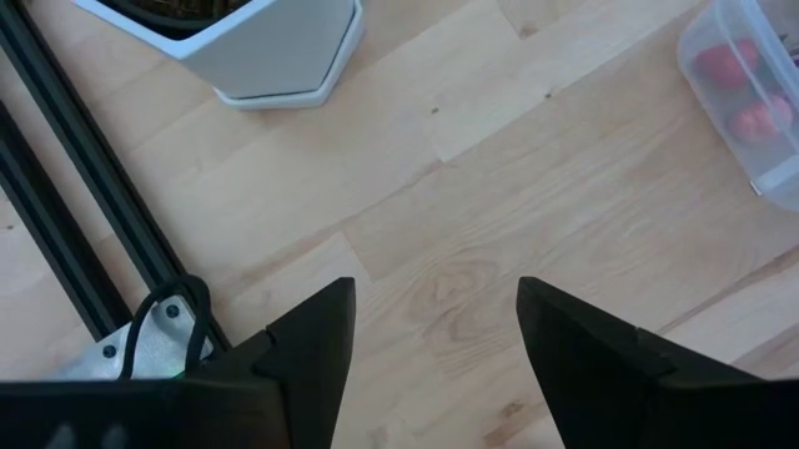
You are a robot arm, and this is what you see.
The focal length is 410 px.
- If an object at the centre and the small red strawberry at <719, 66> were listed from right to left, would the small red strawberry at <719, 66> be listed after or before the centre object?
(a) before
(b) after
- a
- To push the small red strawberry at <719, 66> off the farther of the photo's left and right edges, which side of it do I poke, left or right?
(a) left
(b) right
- b
